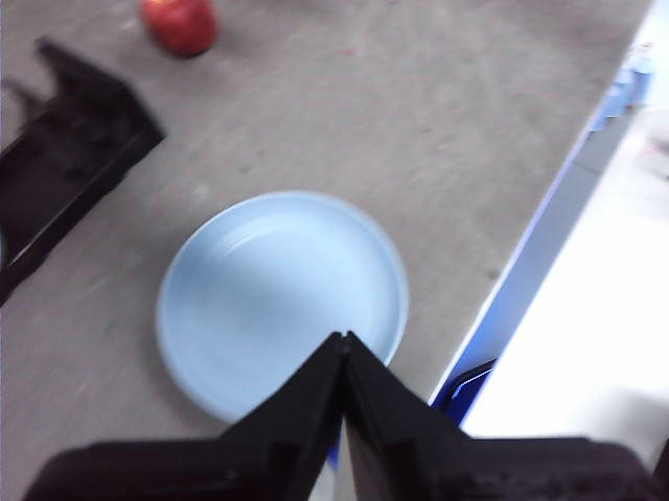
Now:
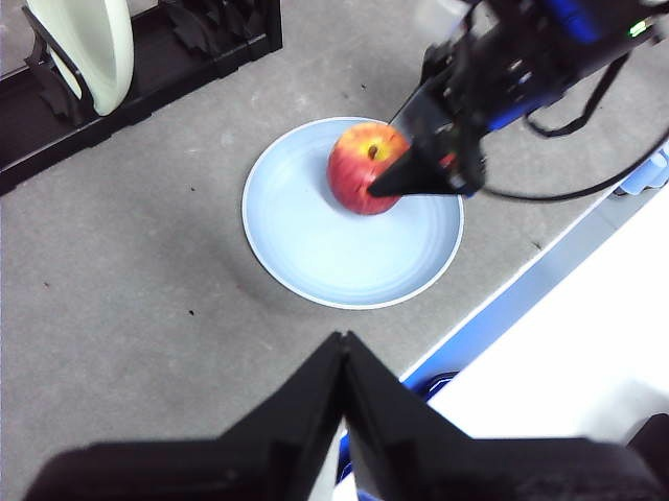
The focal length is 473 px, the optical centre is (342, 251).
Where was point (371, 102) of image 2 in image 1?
[274, 169]
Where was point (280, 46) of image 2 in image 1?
[162, 137]
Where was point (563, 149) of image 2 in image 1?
[490, 156]
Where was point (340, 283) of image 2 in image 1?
hidden
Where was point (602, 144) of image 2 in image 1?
[531, 137]
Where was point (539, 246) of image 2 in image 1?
[494, 276]
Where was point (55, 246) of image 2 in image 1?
out of view
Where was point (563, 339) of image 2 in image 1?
[547, 379]
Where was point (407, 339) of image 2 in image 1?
hidden
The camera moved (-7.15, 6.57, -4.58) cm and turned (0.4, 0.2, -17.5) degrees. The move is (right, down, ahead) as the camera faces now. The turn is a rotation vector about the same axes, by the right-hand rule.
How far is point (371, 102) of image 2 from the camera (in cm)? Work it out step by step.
Same point in image 1: (274, 169)
Lens distortion: small
With the camera's turn undone = (274, 169) rotated by (-0.4, -0.2, 17.5) degrees = (300, 155)
Shift in x = 300 − 371 = -71 px
Pixels from centre = 300 − 342 = -42 px
Depth = (focal length × move right − pixels from centre × move ahead) ÷ shift = (473 × (-7.15) − (-42) × (-4.58)) ÷ (-71) = (-3381.95 − 192.36) ÷ (-71) = -3574.31 ÷ (-71) = 50.3 cm
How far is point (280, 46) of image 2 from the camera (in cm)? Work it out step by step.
Same point in image 1: (162, 137)
Lens distortion: small
With the camera's turn undone = (162, 137) rotated by (-0.4, -0.2, 17.5) degrees = (203, 91)
Shift in x = 203 − 280 = -77 px
Pixels from centre = 203 − 342 = -139 px
Depth = (focal length × move right − pixels from centre × move ahead) ÷ shift = (473 × (-7.15) − (-139) × (-4.58)) ÷ (-77) = (-3381.95 − 636.62) ÷ (-77) = -4018.57 ÷ (-77) = 52.2 cm
